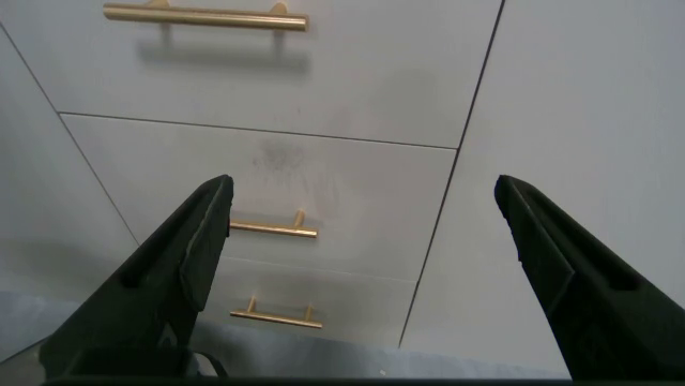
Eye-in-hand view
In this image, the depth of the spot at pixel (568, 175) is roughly 33.3 cm.
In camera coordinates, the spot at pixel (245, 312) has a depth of 60.2 cm.
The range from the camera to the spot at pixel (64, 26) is 27.7 cm.
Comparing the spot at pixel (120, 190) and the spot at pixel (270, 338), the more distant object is the spot at pixel (270, 338).
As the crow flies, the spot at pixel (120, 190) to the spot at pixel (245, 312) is 29.6 cm.
